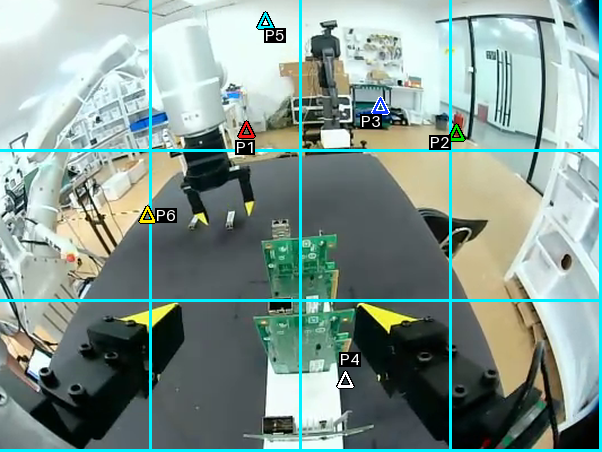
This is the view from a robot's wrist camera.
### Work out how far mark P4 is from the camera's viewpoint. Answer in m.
Roughly 0.23 metres.

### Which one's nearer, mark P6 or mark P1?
Mark P6, by the look of it.

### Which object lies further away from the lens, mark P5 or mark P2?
Looks like mark P2.

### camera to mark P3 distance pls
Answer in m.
The camera is 3.23 metres from mark P3.

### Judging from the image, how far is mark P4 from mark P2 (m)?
~4.34 metres

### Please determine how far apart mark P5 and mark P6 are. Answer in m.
Looks like 3.46 metres.

